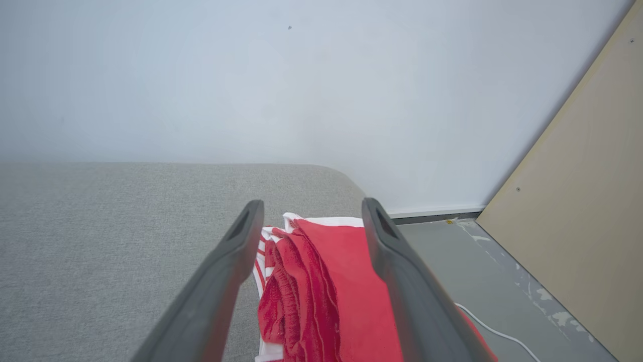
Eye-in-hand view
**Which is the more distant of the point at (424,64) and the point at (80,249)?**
point at (424,64)

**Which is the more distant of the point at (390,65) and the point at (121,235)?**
point at (390,65)

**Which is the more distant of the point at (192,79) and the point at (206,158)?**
point at (206,158)

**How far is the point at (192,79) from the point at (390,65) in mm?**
388

